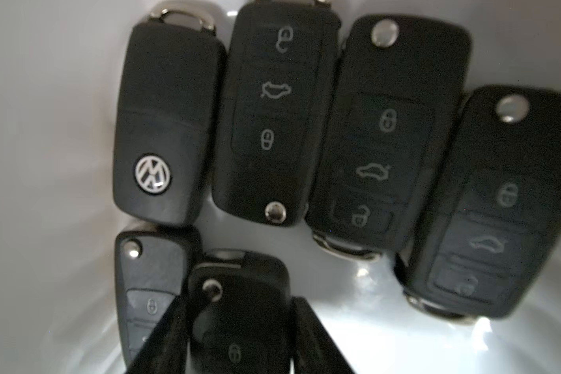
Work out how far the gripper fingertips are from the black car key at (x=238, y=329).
1.2 cm.
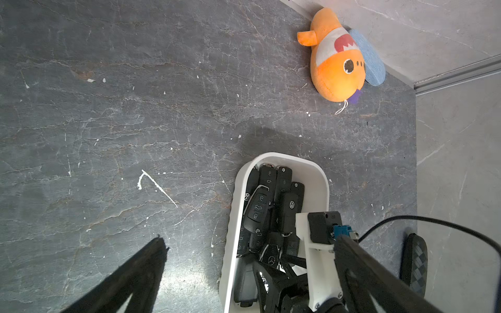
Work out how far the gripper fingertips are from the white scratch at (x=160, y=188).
20.1 cm.
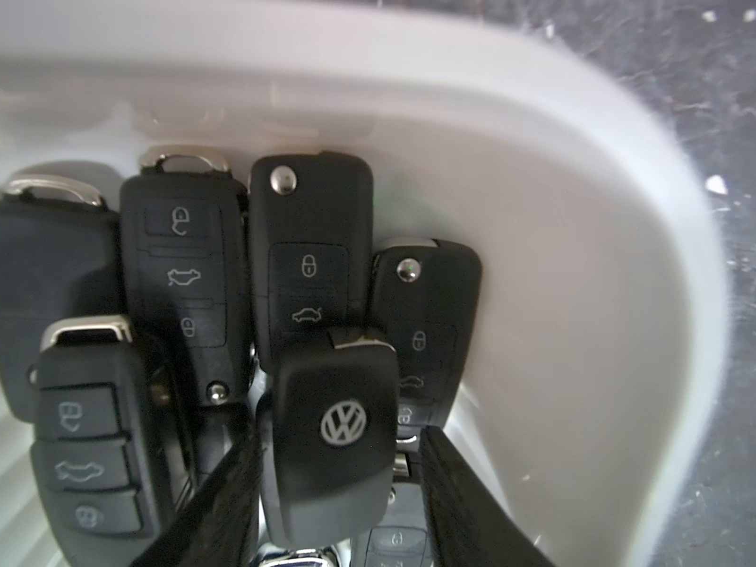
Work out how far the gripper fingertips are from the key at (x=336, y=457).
1.7 cm.
